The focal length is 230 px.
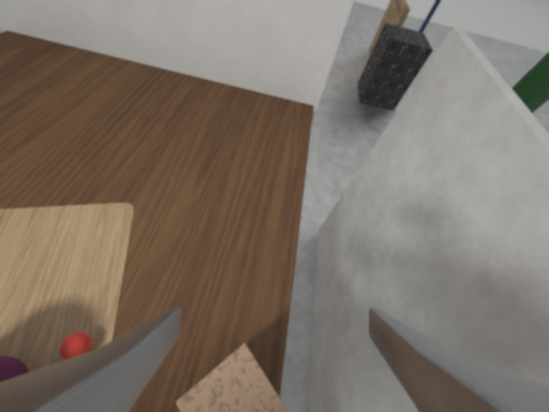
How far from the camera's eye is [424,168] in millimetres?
430

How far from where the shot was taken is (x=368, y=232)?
593 mm

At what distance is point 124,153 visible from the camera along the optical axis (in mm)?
409

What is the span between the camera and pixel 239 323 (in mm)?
291

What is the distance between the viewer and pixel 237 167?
43.3 cm

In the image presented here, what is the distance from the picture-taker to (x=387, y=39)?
1.485m

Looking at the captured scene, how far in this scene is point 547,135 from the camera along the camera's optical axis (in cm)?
25.7

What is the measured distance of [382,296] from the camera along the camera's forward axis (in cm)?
47.0

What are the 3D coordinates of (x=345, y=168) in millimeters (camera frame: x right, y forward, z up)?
(415, 1356, 215)

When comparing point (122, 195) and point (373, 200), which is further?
point (373, 200)

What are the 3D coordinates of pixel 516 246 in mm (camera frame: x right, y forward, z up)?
(258, 248, -43)

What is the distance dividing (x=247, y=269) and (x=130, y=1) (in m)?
0.583

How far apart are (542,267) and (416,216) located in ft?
0.665

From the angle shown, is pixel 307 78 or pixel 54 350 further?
pixel 307 78

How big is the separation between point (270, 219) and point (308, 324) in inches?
25.45

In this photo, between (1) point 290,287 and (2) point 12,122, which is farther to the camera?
(2) point 12,122

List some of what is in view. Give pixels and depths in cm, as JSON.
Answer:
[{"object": "box", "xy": [233, 387], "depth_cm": 18.1}, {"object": "ball", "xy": [75, 344], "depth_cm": 23.4}]

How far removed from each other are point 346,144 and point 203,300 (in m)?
1.407
